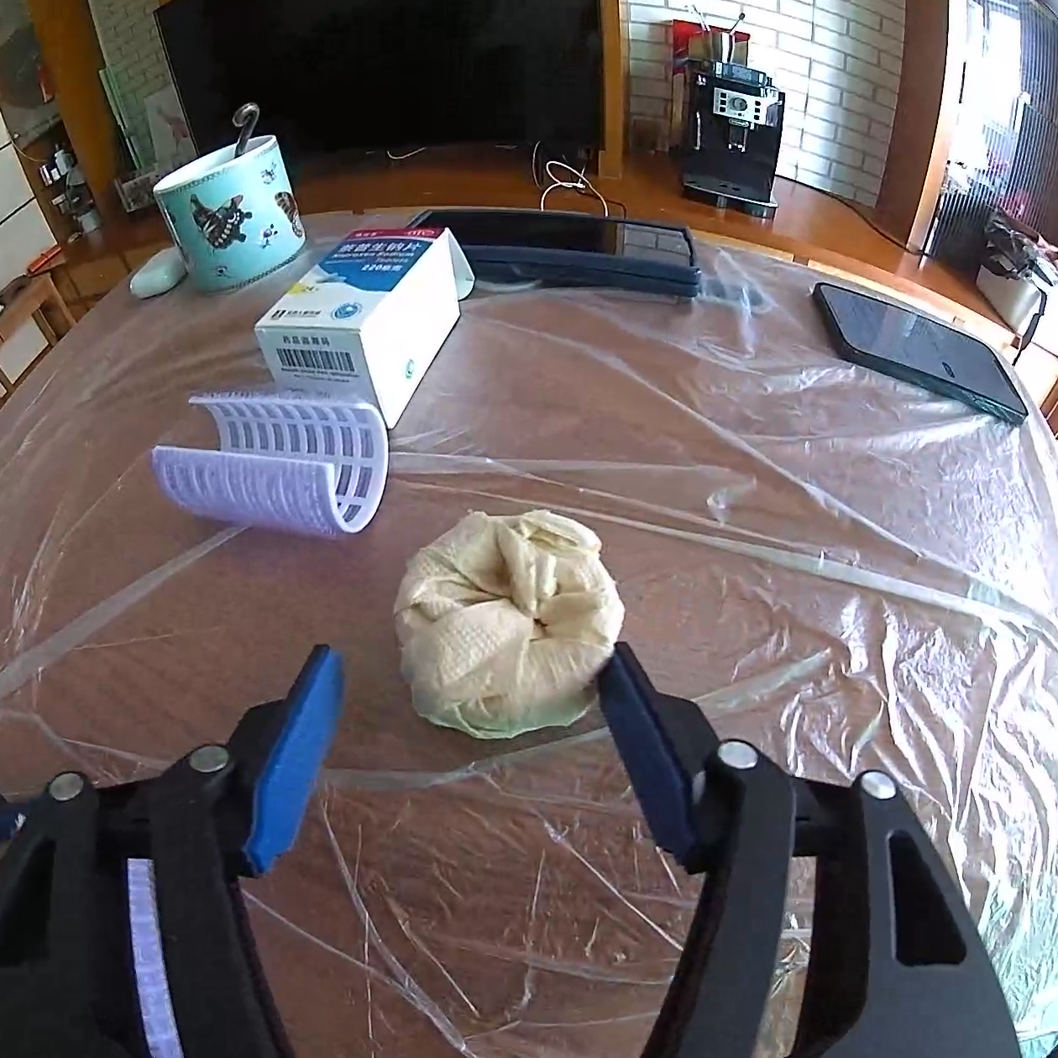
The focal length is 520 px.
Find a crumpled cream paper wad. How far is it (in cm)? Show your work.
Position in the image: (508, 622)
Endpoints: (396, 627), (623, 622)
Size in pixels = √((623 - 396)² + (627 - 622)²) = 227 px
Physical size ≈ 5.1 cm
Depth = focal length × physical size / size in pixels = 520 × 5.1 / 227 = 11.7 cm
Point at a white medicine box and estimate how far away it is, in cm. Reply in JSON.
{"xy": [365, 328], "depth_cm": 14.9}
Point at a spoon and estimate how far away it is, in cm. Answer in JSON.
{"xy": [244, 117], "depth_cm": 18.3}
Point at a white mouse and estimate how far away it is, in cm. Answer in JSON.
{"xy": [159, 271], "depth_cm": 28.6}
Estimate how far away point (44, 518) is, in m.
0.183
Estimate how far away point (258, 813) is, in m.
0.066
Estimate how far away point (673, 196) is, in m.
0.930
